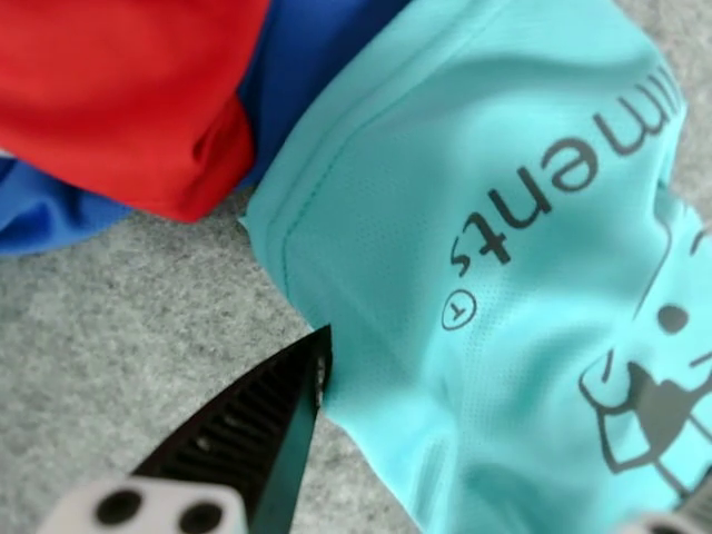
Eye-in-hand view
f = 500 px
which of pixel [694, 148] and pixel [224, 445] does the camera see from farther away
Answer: Pixel [694, 148]
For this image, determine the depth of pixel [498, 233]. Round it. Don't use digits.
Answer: Twelve centimetres
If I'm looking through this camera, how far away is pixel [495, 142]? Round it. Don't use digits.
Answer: Twelve centimetres
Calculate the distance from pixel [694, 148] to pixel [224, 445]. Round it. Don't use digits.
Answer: Seventeen centimetres
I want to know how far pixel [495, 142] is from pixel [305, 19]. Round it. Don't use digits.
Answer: Six centimetres
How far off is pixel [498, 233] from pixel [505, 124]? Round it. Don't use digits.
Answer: Three centimetres
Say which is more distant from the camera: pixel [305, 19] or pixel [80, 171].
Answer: Pixel [305, 19]
